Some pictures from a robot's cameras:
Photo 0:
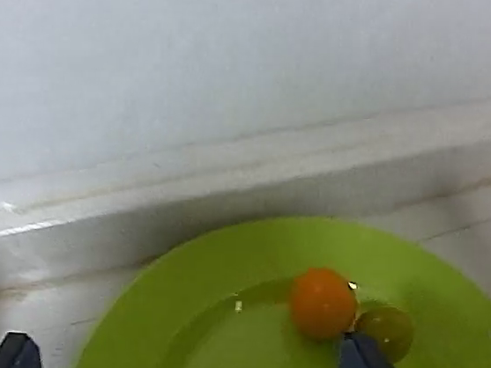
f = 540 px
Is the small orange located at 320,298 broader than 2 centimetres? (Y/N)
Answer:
Y
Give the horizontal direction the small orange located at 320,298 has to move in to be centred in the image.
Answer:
Left
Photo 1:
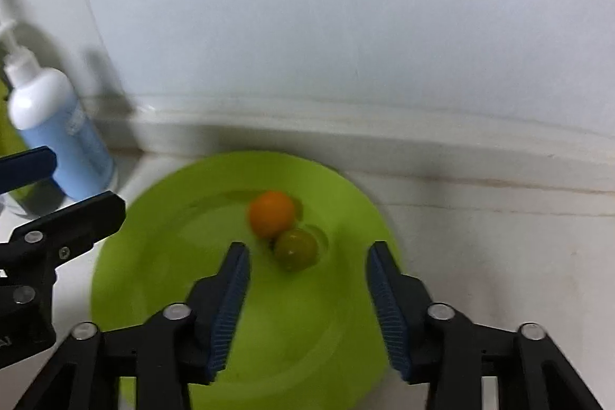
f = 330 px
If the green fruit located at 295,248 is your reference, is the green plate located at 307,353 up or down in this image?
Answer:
Down
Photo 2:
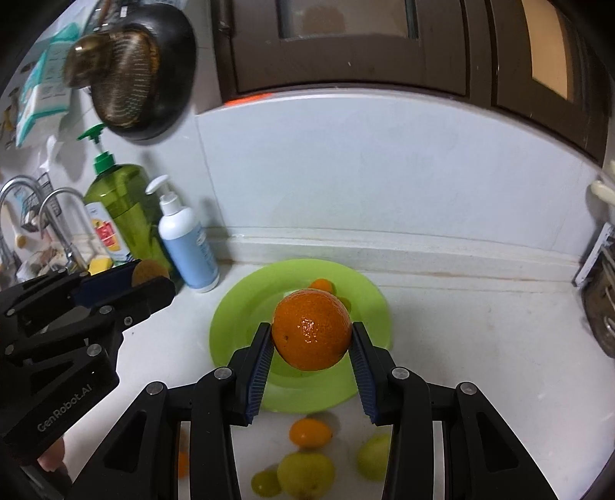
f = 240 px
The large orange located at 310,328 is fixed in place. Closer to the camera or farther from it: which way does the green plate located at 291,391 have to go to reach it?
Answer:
Closer
